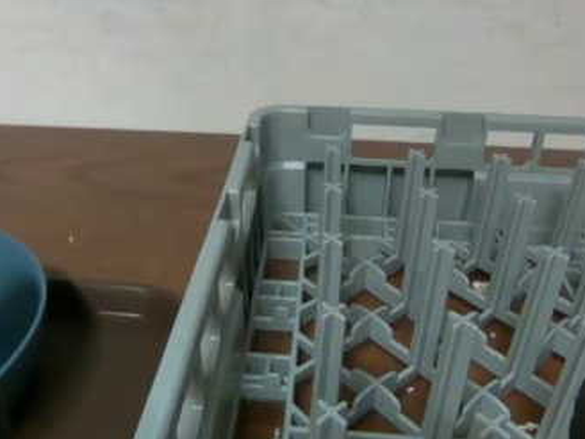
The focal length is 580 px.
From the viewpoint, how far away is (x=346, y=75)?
57.5 centimetres

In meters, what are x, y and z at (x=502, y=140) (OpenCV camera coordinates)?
(0.221, -0.084, 0.615)

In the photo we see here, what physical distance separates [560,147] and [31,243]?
446 mm

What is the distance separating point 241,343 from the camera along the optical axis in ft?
1.014

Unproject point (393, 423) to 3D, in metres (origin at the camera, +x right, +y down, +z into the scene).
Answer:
(0.050, 0.101, 0.287)

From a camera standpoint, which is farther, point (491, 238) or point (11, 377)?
point (491, 238)

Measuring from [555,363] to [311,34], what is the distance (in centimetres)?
36.8

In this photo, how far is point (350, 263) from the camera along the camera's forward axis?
397mm

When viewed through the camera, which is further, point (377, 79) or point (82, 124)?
point (82, 124)

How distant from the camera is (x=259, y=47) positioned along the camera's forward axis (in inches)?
22.30

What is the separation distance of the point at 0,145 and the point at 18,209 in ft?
0.472

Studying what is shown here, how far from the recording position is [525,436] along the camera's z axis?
0.907 feet

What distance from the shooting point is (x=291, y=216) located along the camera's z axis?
0.432 m

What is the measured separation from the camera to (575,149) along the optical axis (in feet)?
1.695

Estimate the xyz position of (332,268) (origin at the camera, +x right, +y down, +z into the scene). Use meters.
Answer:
(0.025, 0.030, 0.360)

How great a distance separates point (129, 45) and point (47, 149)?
13.3 cm

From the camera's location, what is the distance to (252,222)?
0.349m

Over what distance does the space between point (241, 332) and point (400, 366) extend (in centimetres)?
8.9

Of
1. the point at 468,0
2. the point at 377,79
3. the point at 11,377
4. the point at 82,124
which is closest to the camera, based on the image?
the point at 11,377

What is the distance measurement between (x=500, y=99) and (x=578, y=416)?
1.747ft

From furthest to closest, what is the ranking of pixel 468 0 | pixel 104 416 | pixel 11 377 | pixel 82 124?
pixel 82 124, pixel 468 0, pixel 104 416, pixel 11 377

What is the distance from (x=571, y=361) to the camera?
0.246 metres

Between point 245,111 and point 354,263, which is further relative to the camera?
point 245,111
